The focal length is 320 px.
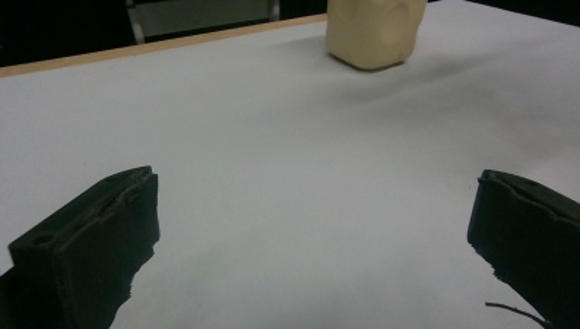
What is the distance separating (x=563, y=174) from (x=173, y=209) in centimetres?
26.4

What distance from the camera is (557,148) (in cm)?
24.7

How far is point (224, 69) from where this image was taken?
0.352 metres

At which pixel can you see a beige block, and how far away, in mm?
(374, 25), 314 mm

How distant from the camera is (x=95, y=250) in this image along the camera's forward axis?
0.062 meters

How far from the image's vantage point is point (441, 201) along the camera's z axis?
20.1cm

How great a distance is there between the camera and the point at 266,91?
1.023 ft

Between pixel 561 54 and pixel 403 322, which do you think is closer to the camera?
pixel 403 322

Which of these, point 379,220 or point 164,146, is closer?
point 379,220

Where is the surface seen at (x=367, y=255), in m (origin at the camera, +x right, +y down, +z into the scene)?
(0.041, 0.048, 0.169)

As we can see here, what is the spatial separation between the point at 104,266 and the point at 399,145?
0.727 feet

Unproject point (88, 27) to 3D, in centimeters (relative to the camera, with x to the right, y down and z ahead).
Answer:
(-87.6, -59.7, 135.7)

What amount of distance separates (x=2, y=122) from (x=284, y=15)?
1720 millimetres

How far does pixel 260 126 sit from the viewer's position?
0.262 meters

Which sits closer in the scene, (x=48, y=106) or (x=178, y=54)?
(x=48, y=106)

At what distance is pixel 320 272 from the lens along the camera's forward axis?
160 millimetres

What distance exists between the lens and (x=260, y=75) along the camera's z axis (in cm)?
33.9

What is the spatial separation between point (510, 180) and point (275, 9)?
6.148ft
